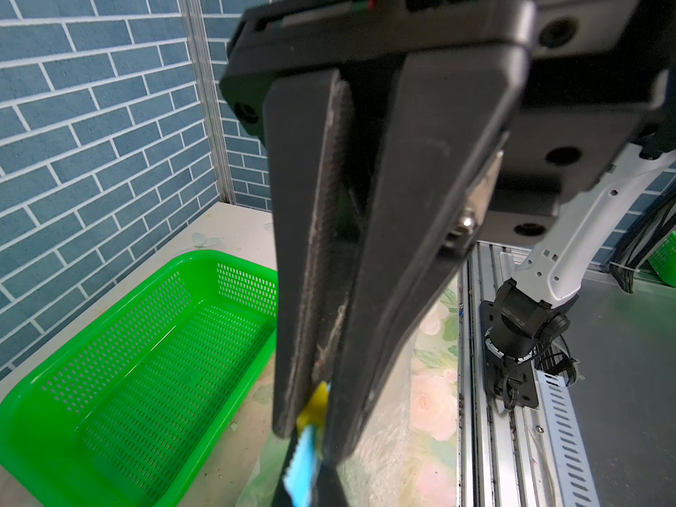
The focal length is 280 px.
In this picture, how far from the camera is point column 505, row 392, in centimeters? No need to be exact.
Roughly 45 cm from the viewpoint.
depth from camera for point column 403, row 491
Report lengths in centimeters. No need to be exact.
That's 36 cm.
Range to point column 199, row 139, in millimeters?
About 749 mm from the camera.
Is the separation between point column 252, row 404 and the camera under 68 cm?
yes
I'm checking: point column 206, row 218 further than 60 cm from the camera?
yes
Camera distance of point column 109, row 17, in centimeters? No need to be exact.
Roughly 48 cm.
